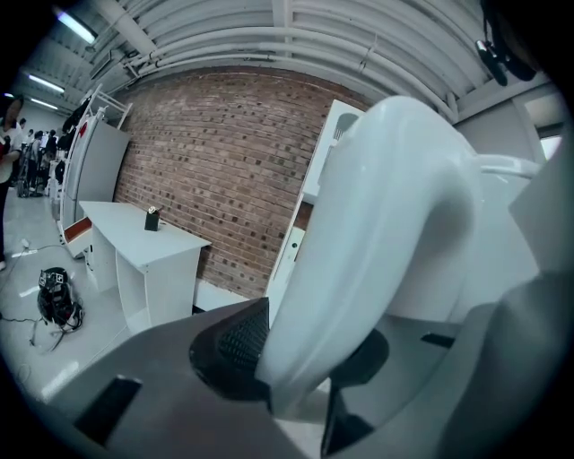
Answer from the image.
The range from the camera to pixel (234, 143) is 97.3 centimeters.
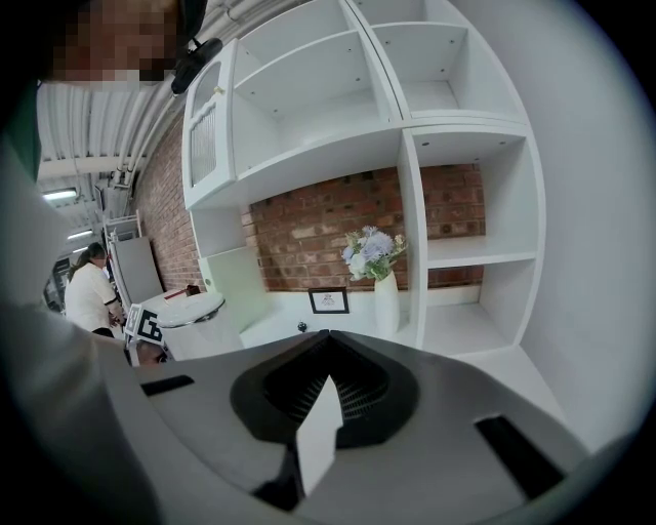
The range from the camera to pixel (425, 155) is 31.2 centimeters.
